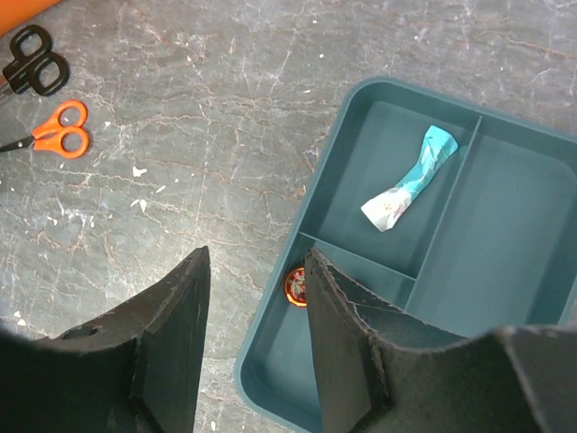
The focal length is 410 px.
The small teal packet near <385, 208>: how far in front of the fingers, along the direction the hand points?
Around 3.1in forward.
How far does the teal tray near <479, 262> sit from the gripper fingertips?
I estimate 6.7in.
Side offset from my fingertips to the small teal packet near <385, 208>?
Estimate: 3.1in to the right.
